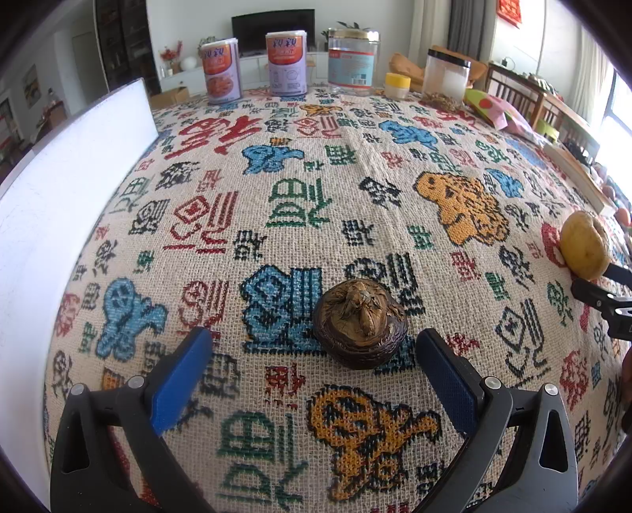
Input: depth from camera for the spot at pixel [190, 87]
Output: 1944 millimetres
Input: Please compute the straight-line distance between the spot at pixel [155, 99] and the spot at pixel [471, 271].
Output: 2946 millimetres
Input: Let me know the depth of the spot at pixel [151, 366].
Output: 99 millimetres
